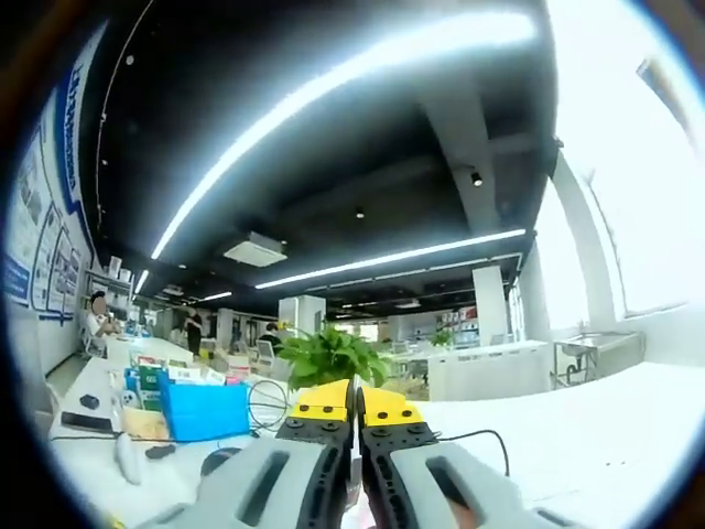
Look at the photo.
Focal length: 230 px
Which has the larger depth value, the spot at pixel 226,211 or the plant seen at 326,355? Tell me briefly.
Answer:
Farther: the spot at pixel 226,211
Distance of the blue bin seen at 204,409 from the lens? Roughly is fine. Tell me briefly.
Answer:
Depth: 0.4 m.
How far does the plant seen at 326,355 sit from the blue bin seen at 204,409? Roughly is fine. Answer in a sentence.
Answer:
I'd say 0.4 m.
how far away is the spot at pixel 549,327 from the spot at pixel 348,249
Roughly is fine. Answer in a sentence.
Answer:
It comes to 3.8 m.
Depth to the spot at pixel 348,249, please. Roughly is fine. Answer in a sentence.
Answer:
That's 4.0 m.
